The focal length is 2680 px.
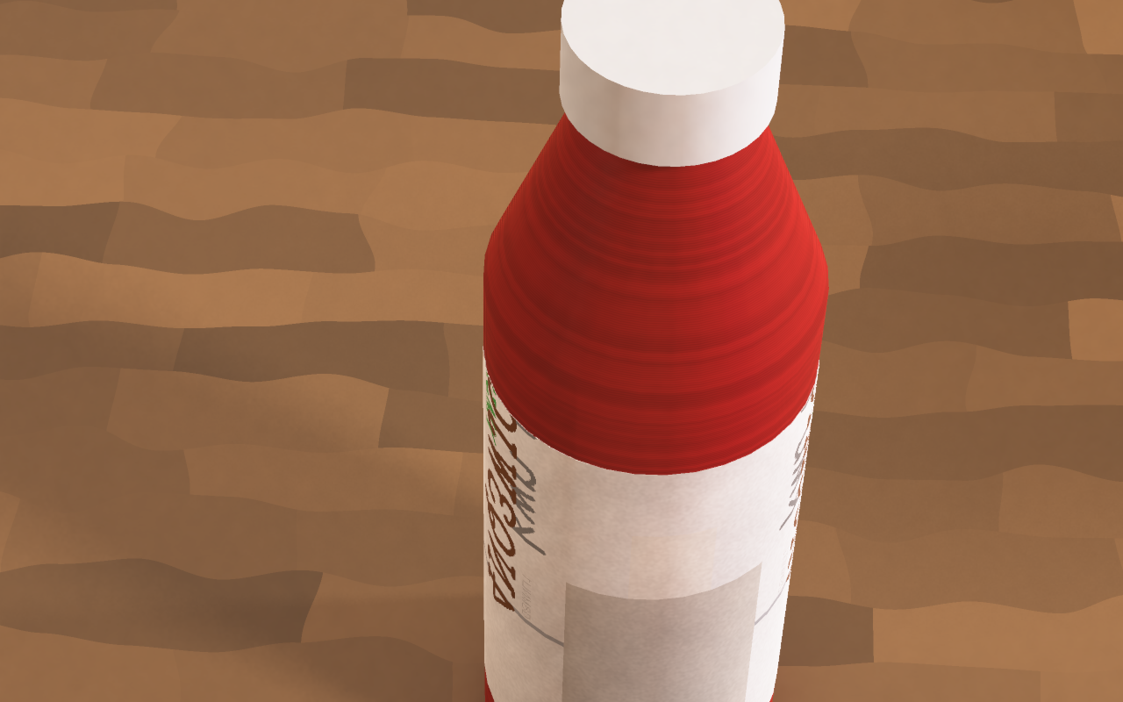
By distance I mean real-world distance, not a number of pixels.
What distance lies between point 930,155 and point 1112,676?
0.448 feet

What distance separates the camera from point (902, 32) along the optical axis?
0.602 meters

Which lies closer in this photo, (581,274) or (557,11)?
(581,274)

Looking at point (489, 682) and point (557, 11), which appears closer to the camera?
point (489, 682)

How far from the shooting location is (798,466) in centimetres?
41.3

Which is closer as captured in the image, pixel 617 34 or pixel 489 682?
pixel 617 34

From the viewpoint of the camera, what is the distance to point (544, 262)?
37.8cm

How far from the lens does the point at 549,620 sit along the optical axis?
1.397 ft

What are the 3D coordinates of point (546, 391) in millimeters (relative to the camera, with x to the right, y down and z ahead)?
(-2, 6, 386)

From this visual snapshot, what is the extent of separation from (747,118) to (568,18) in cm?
2.7

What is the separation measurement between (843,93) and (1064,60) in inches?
2.03

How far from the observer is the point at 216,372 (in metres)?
0.531

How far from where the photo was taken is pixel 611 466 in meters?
0.391

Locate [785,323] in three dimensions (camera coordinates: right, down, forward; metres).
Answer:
(0.032, -0.004, 0.382)

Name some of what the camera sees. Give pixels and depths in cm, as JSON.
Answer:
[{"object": "bottle", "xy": [649, 368], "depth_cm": 37.7}]

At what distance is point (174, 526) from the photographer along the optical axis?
50.5 centimetres

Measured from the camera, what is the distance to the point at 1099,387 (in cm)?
53.3

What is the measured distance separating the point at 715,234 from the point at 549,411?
0.129 feet
